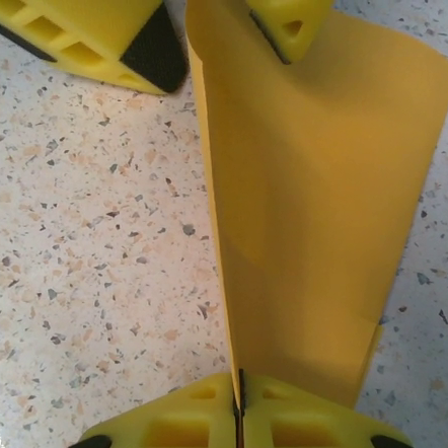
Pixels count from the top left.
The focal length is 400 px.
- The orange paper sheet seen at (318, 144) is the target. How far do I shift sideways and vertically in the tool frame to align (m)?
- Shift 0.025 m right and 0.046 m up.
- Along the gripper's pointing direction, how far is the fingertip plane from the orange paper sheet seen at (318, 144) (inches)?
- Around 2.3 in forward.
